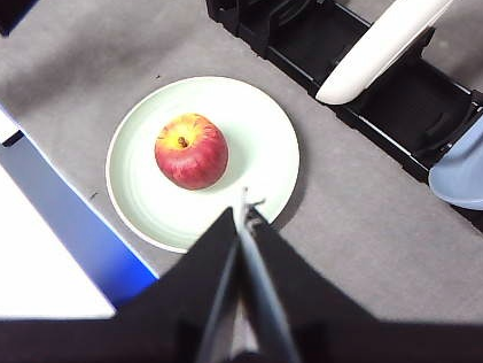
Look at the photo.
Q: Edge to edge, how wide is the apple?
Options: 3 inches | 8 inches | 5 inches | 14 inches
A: 3 inches
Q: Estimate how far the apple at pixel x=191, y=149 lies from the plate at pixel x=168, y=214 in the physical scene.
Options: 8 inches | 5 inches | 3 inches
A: 3 inches
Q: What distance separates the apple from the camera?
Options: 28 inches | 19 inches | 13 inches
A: 19 inches
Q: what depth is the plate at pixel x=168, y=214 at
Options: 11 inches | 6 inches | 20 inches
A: 20 inches
